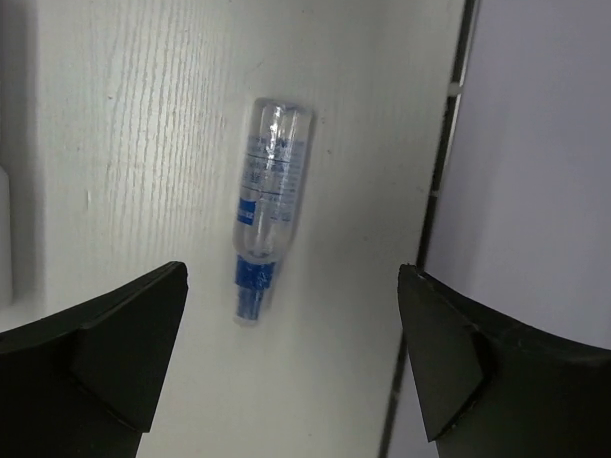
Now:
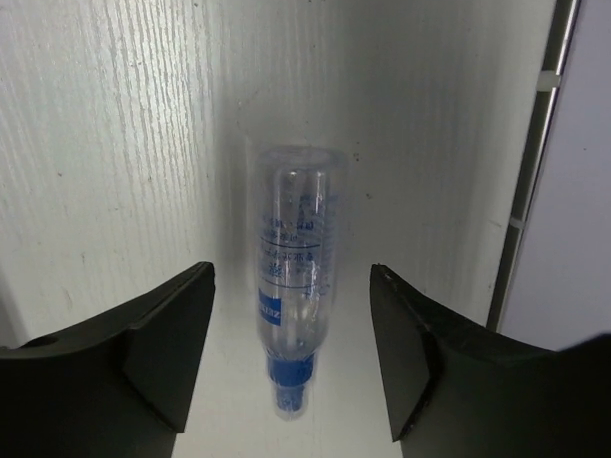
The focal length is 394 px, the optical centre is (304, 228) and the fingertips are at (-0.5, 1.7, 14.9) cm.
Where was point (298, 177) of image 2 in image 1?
[281, 111]
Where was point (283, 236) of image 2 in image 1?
[265, 151]
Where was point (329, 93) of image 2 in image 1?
[309, 70]
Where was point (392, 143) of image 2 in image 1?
[348, 114]
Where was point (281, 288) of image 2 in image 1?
[256, 192]
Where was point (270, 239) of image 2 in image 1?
[254, 153]
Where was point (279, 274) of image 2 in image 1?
[257, 181]
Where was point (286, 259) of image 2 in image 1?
[264, 169]
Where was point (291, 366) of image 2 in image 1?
[253, 268]
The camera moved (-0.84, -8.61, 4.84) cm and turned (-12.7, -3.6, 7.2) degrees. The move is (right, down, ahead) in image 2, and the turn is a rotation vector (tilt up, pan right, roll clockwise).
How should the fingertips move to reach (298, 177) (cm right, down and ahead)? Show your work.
Same point in image 1: (281, 111)
Lens distortion: small
Corrected for the turn = (281, 111) rotated by (12.7, 3.6, -7.2) degrees = (283, 11)
Shift in y = 11 − 177 = -166 px
Pixels from centre = 11 − 228 = -217 px
Depth = (focal length × move down − pixels from centre × move ahead) ÷ shift = (394 × (-8.61) − (-217) × 4.84) ÷ (-166) = (-3392.34 − (-1050.28)) ÷ (-166) = -2342.06 ÷ (-166) = 14.1 cm
Right of the camera = (x − centre x) × depth ÷ focal length = (298 − 304) × 14.1 ÷ 394 = -0.2 cm
Down from the camera = (y − centre y) × depth ÷ focal length = (177 − 228) × 14.1 ÷ 394 = -1.8 cm
From the fingertips = (right, down, depth) − fingertips = (-0.2, -1.8, 14.1) − (-0.5, 1.7, 14.9) = (0.3, -3.5, -0.8) cm
Would closing now pinch that exact spot? no
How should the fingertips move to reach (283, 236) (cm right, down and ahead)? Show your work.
Same point in image 1: (265, 151)
Lens distortion: small
Corrected for the turn = (265, 151) rotated by (12.7, 3.6, -7.2) degrees = (272, 60)
Shift in y = 60 − 236 = -176 px
Pixels from centre = 60 − 228 = -168 px
Depth = (focal length × move down − pixels from centre × move ahead) ÷ shift = (394 × (-8.61) − (-168) × 4.84) ÷ (-176) = (-3392.34 − (-813.12)) ÷ (-176) = -2579.22 ÷ (-176) = 14.7 cm
Right of the camera = (x − centre x) × depth ÷ focal length = (283 − 304) × 14.7 ÷ 394 = -0.8 cm
Down from the camera = (y − centre y) × depth ÷ focal length = (236 − 228) × 14.7 ÷ 394 = 0.3 cm
From the fingertips = (right, down, depth) − fingertips = (-0.8, 0.3, 14.7) − (-0.5, 1.7, 14.9) = (-0.3, -1.4, -0.2) cm
Would closing now pinch that exact spot? maybe
